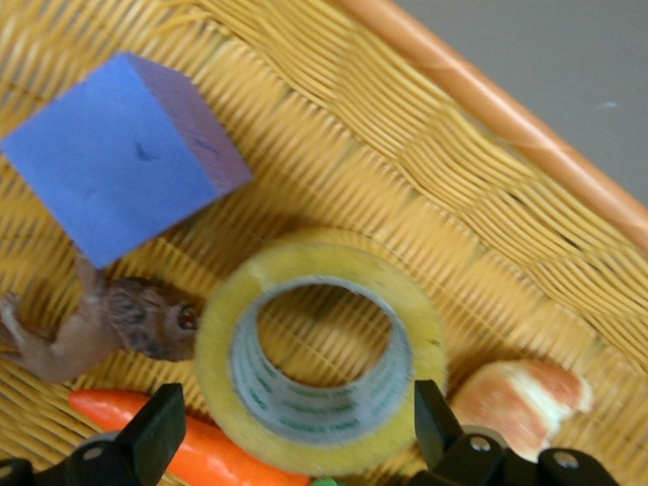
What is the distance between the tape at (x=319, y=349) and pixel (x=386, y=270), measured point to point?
7.9 cm

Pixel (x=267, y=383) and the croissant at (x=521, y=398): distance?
12.7 cm

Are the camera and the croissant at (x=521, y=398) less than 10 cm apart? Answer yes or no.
No

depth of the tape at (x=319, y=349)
22.0 cm

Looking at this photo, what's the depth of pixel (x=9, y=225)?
18.9 cm

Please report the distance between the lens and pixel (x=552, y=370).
19.6 cm

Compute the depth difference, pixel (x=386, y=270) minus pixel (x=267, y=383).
-4.3 cm

